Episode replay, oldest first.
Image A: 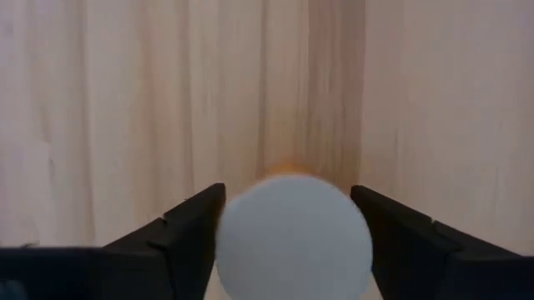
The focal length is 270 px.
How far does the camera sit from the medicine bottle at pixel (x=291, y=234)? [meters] 0.073 metres
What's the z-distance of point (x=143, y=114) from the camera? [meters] 0.137 metres
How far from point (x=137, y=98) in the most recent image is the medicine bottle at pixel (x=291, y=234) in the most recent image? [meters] 0.109 metres
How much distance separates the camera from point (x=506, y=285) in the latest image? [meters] 0.046 metres
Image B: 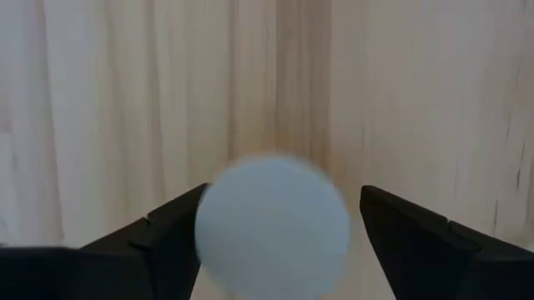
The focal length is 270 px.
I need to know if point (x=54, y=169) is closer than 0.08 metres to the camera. no
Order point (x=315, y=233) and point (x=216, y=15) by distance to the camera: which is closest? point (x=315, y=233)
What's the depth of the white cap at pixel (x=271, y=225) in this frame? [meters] 0.073 metres
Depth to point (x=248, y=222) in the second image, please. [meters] 0.072 metres
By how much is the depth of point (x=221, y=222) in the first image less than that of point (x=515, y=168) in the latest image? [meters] 0.065 metres
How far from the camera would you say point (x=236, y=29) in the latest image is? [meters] 0.132 metres
